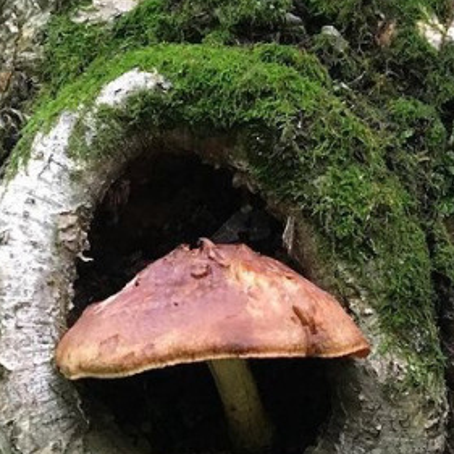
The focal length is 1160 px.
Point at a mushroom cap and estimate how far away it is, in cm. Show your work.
Position in the image: (209, 317)
Endpoints: (60, 340), (338, 304)
Size in pixels = √((338 - 60)² + (340 - 304)²) = 280 px
True size ≈ 7.9 cm
Distance = focal length · true size / size in pixels = 1160 · 7.9 / 280 = 32.7 cm
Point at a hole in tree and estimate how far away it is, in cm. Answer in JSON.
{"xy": [191, 388], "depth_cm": 38.3}
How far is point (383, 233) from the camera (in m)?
0.355
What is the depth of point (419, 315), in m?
0.355
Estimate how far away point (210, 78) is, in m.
0.353
